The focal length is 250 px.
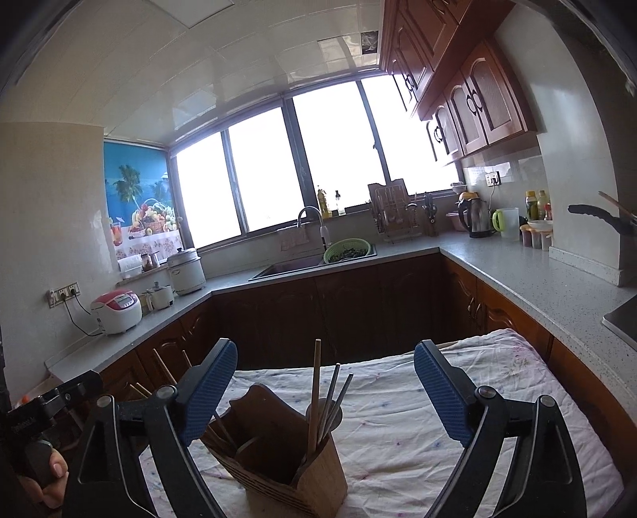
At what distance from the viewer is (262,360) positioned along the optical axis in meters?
1.589

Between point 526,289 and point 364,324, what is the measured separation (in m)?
0.982

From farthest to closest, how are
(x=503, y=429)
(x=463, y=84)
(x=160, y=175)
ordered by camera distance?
(x=160, y=175), (x=463, y=84), (x=503, y=429)

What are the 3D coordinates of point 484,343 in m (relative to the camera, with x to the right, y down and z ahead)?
(0.349, 0.151, 0.435)

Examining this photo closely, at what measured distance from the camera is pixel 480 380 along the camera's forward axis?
347 mm

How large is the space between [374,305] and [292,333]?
1.747ft

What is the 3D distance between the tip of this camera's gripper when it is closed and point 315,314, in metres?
1.312

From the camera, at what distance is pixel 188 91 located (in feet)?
4.135

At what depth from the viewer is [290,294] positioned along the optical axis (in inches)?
55.66

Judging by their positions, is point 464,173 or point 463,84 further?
point 464,173

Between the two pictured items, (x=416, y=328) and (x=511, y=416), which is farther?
(x=416, y=328)

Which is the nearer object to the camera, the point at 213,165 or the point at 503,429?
the point at 503,429

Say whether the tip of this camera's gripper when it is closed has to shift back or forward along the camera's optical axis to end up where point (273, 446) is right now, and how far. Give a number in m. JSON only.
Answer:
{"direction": "forward", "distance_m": 0.080}

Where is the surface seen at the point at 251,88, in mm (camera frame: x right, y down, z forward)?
(-609, -1564, 1576)

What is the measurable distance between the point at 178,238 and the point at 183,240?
0.247 ft

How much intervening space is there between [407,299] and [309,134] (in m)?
1.577

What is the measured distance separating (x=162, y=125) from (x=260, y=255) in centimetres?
158.8

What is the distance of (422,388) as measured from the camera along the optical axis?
1.270 feet

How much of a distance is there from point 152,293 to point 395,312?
4.854 feet

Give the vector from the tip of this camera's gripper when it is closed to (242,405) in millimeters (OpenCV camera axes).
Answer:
(-97, 118, 119)

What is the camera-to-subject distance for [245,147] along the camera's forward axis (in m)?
1.988

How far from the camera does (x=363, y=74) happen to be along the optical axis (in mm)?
1607

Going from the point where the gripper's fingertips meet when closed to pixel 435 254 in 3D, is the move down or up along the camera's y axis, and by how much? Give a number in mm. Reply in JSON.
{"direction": "up", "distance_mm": 140}

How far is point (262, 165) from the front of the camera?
6.602 feet

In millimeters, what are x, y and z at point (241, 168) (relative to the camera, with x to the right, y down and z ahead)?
(-770, -979, 2047)

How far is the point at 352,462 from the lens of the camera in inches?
10.76

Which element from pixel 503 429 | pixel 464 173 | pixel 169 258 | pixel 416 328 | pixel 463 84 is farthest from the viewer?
pixel 464 173
